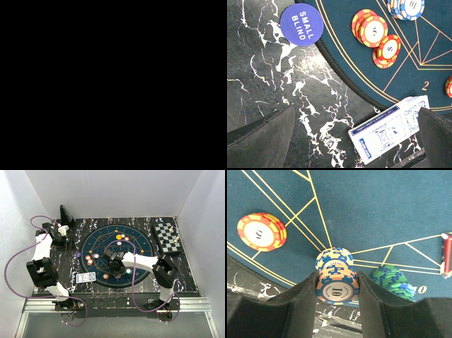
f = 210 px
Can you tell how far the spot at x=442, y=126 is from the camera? Roughly 10 cm
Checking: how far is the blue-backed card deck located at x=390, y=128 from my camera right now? Roughly 33 cm
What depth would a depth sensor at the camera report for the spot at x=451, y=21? Roughly 32 cm
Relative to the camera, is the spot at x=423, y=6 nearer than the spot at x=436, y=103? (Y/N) Y
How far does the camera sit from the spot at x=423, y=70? Roughly 34 cm
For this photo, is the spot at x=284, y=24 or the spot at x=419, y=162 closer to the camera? The spot at x=284, y=24
